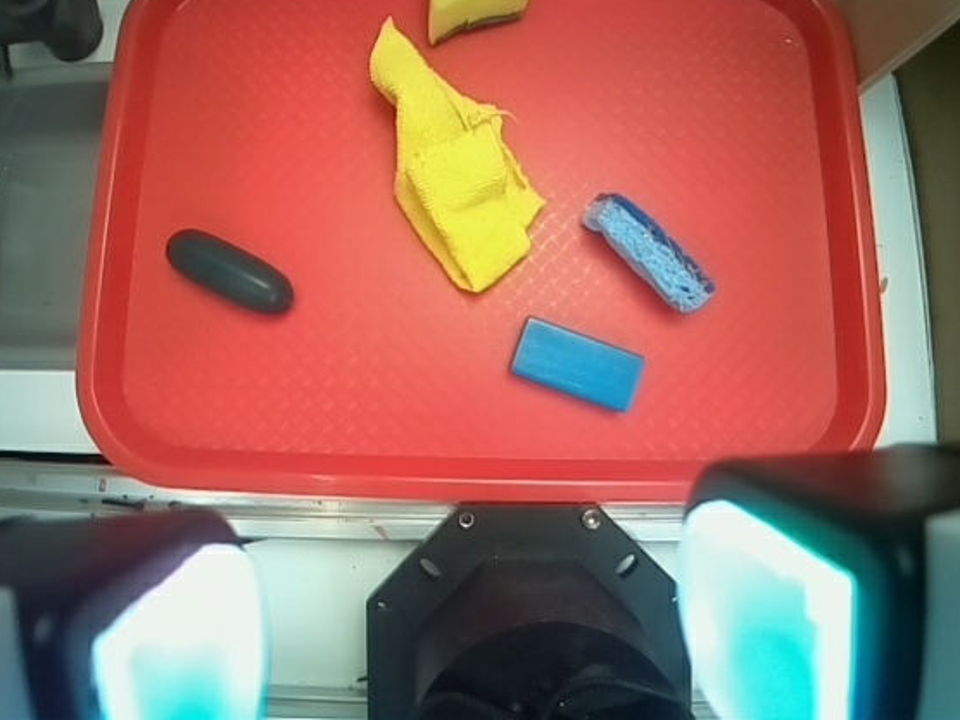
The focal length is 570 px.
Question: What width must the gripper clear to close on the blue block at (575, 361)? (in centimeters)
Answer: Somewhere near 2.9 centimeters.

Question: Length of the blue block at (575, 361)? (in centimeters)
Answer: My estimate is 6.2 centimeters.

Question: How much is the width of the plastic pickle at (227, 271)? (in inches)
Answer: I'd put it at 1.0 inches.

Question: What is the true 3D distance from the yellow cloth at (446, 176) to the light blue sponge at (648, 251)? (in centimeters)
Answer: About 10.6 centimeters apart.

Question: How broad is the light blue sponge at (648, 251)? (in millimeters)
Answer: Approximately 24 millimeters.

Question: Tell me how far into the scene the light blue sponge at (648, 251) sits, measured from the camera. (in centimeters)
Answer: Around 28.2 centimeters.

